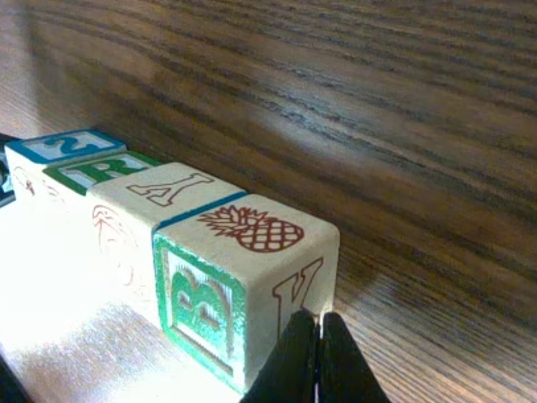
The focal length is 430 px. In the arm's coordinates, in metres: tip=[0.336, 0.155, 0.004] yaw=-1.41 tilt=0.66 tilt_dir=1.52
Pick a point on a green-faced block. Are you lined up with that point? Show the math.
Green-faced block: at (78, 176)
Going straight down, the gripper lands at: (348, 304)
Offset right in the picture ≈ -0.077 m
Offset up in the picture ≈ 0.025 m
Picture right, in the arm's axes = (cos(yaw), sin(yaw)) = (cos(-1.41), sin(-1.41)) = (0.160, -0.987)
Picture up, in the arm's axes = (-sin(yaw), cos(yaw)) = (0.987, 0.160)
Move = offset right × picture right + offset up × picture up = -0.077 × (0.160, -0.987) + 0.025 × (0.987, 0.160) = (0.012, 0.080) m
New position = tip + move = (0.336, 0.155) + (0.012, 0.080) = (0.348, 0.235) m
Distance to move = √(0.012² + 0.080²) = 0.081 m
Lined up (within 0.02 m)? 0.081 ≥ 0.02, so no
